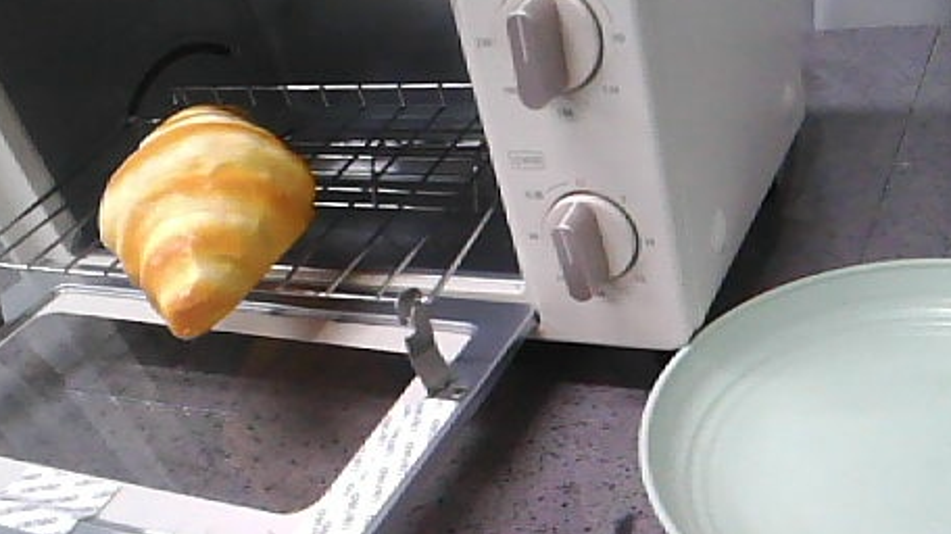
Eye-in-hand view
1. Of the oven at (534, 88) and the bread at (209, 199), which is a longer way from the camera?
the bread
